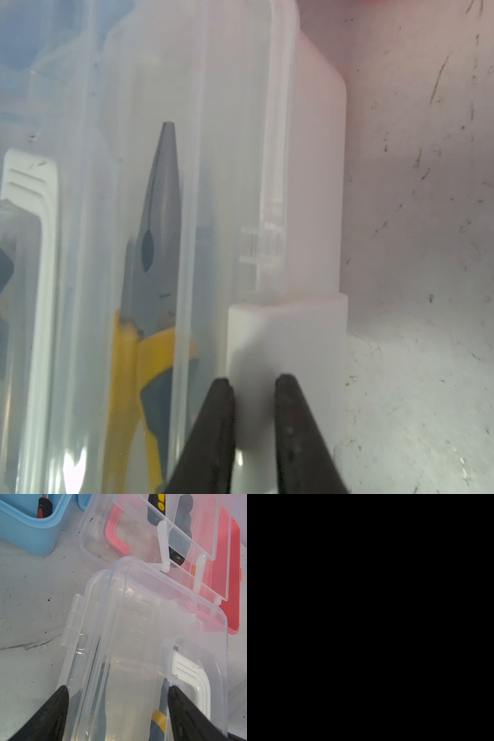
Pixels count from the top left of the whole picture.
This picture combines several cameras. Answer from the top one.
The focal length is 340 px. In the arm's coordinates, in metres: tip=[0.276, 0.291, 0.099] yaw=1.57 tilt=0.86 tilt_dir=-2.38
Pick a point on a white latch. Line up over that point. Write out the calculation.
White latch: pixel (288, 336)
Going straight down, the gripper lands at: (366, 337)
Gap right in the picture ≈ 0.008 m (as if seen from straight overhead; perspective puts the point's pixel left of the landing spot)
Gap up in the picture ≈ 0.016 m
Picture right, in the arm's axes = (cos(yaw), sin(yaw)) = (cos(1.57), sin(1.57)) = (0.001, 1.000)
Picture up, in the arm's axes = (-sin(yaw), cos(yaw)) = (-1.000, 0.001)
Move = gap right × picture right + gap up × picture up = 0.008 × (0.001, 1.000) + 0.016 × (-1.000, 0.001) = (-0.016, 0.008) m
New position = tip + move = (0.276, 0.291) + (-0.016, 0.008) = (0.260, 0.299) m
Distance to move = √((-0.016)² + 0.008²) = 0.018 m
Already lined up (within 0.02 m)? 0.018 < 0.02, so yes
